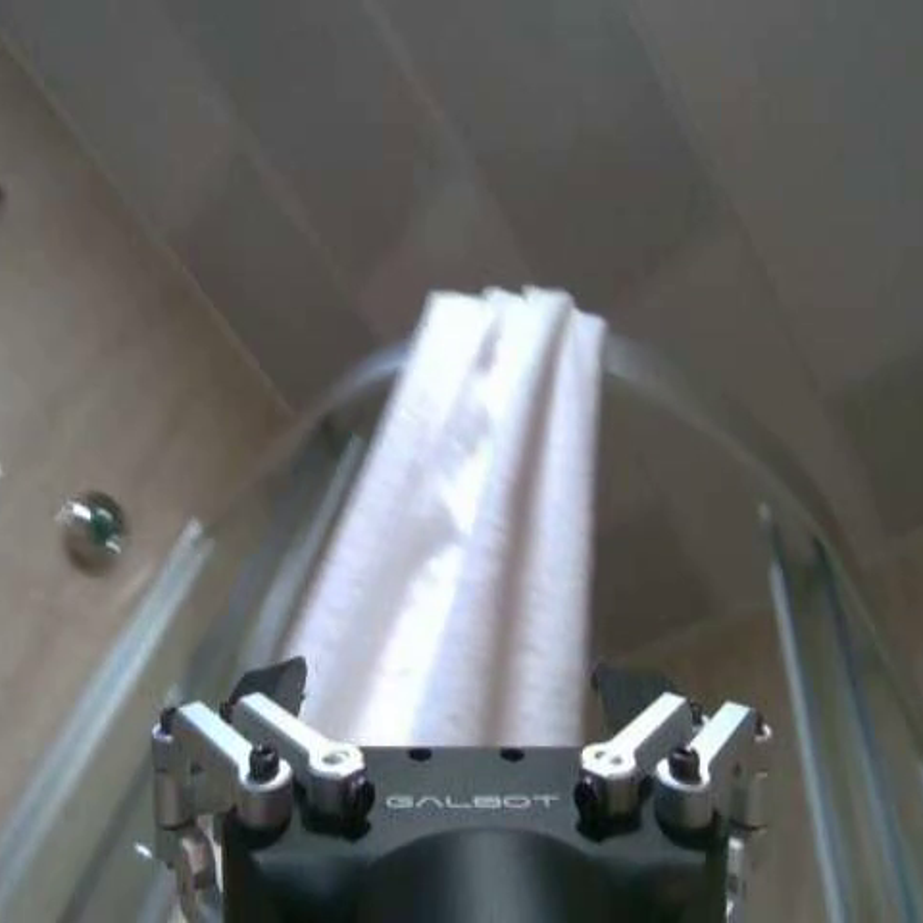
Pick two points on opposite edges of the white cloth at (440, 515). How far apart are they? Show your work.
Actual size ≈ 19.9 cm
Endpoints: (345, 511), (591, 523)
Size in pixels = √((591 - 345)² + (523 - 511)²) = 246 px
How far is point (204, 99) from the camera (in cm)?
111.6
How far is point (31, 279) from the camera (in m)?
1.062
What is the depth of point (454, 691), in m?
0.337
